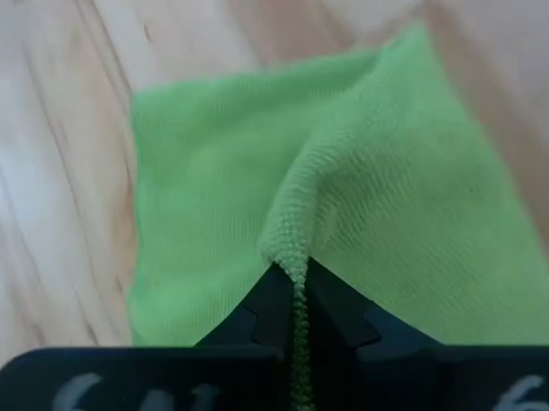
am i right that point (254, 241) is further from camera than point (339, 177)
(yes/no)
Answer:
yes
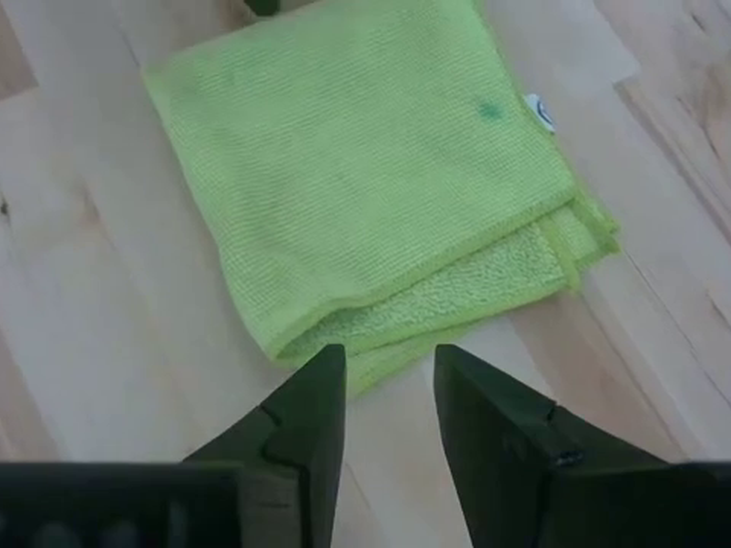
am i right that point (728, 166) is further from camera than point (611, 448)
(yes/no)
Answer:
yes
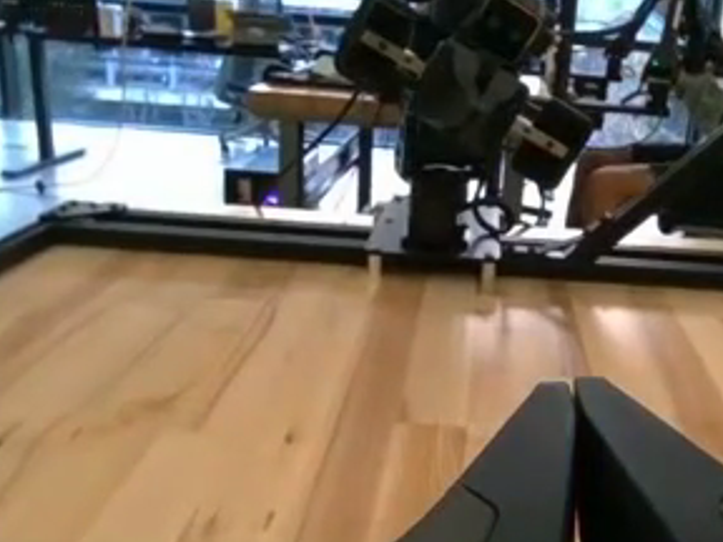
am i right that point (254, 510) is further from camera than point (84, 397)
(yes/no)
Answer:
no
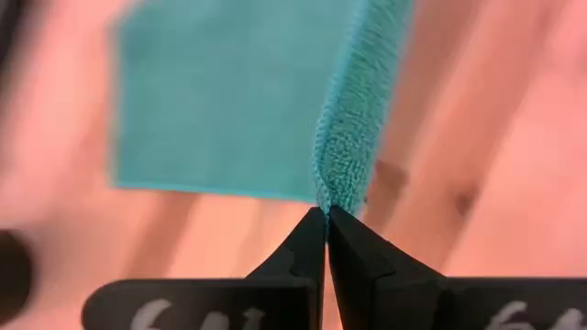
am i right that point (46, 126) is further from camera than point (478, 211)
(yes/no)
Answer:
yes
